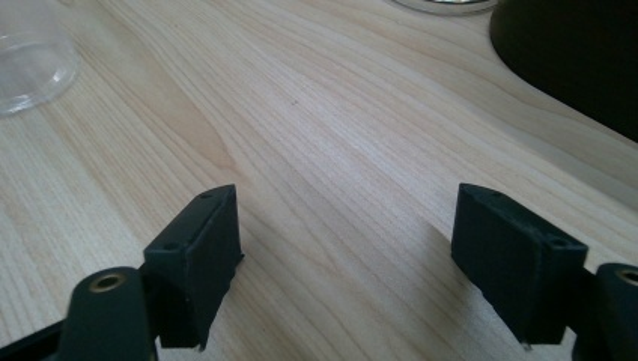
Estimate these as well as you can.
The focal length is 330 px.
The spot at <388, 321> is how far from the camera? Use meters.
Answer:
0.093
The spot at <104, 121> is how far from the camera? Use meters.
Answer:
0.131
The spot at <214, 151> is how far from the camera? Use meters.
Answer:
0.123
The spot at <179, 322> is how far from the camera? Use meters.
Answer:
0.062
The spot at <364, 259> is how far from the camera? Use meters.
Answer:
0.102
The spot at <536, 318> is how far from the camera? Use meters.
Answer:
0.063
